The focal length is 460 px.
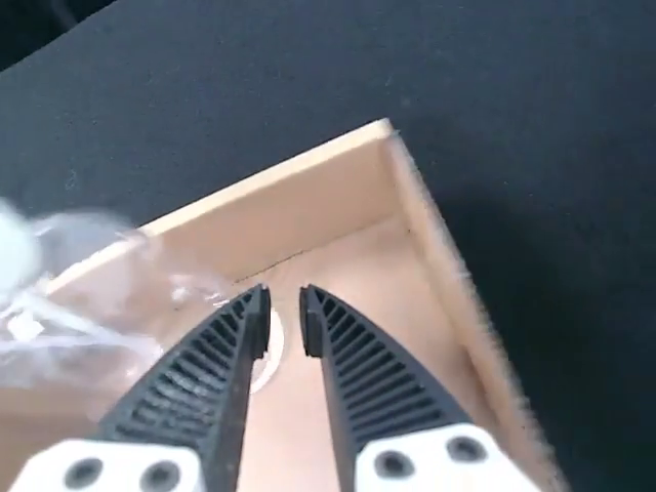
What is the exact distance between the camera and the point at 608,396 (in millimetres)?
136

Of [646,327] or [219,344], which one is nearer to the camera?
[219,344]

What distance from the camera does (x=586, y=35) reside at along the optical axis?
176mm

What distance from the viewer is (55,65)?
0.926 ft

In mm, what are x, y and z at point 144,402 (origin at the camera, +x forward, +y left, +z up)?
(90, 34, -31)

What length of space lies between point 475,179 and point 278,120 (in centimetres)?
9.2

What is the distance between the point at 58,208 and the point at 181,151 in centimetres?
7.4

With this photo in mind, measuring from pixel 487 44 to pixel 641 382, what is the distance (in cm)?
13.4

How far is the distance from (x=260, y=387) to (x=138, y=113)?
15.8 cm

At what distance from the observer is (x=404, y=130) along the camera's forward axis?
18.8 centimetres

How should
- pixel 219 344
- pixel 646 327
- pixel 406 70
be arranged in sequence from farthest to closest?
pixel 406 70, pixel 646 327, pixel 219 344

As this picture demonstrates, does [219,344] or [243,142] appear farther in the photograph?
[243,142]

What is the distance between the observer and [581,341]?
14.3 centimetres

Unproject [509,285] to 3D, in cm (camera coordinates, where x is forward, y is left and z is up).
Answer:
(15.5, -6.3, -1.5)

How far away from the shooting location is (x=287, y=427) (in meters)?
0.163

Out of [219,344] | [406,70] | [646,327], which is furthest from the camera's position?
[406,70]

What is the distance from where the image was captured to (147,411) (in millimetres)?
88

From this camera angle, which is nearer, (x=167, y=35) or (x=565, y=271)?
(x=565, y=271)

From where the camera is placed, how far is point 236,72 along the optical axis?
23.1cm

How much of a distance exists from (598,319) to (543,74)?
3.66 inches

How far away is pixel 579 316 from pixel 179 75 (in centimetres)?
21.3

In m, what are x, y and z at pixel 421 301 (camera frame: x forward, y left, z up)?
(0.168, -0.036, -0.022)

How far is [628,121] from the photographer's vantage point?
0.160 metres
